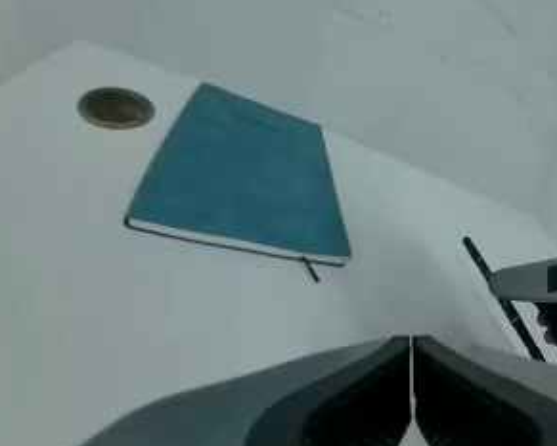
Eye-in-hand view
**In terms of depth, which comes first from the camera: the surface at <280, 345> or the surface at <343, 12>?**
The surface at <280, 345> is nearer the lens.

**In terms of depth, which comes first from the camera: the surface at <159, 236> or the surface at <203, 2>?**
The surface at <159, 236> is nearer the lens.

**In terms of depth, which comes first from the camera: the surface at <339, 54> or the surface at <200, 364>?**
The surface at <200, 364> is nearer the lens.

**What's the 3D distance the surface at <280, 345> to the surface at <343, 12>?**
approx 20.4 inches

